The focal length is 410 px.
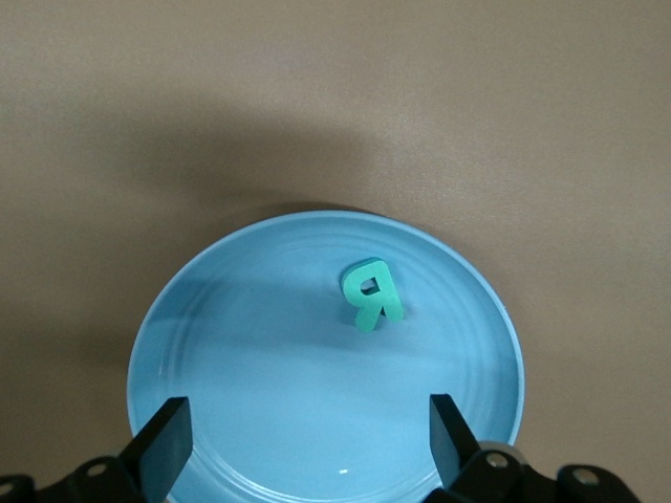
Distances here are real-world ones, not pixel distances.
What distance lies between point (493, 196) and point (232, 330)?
151 mm

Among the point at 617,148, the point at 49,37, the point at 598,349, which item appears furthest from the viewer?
the point at 598,349

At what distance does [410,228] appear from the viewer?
18.1 centimetres

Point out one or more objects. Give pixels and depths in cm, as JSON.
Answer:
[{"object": "blue plate", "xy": [242, 389], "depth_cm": 21.8}]

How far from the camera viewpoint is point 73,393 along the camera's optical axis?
221mm

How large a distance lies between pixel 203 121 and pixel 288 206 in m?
0.057

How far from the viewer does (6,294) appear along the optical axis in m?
0.208

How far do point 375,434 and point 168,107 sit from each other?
20.3 cm

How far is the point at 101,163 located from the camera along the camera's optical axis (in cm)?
19.6

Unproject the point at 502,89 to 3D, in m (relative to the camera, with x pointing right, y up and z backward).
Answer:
(0.080, 0.080, -0.196)

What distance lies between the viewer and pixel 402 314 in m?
0.206

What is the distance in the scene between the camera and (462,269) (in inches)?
7.48

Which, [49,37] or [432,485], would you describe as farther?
[432,485]

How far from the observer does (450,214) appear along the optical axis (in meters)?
0.208

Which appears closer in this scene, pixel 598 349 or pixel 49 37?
pixel 49 37

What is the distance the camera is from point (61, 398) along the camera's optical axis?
8.71 inches

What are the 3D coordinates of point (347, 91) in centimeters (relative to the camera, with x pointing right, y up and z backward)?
(0.5, 7.7, -19.3)

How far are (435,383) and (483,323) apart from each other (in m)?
0.044
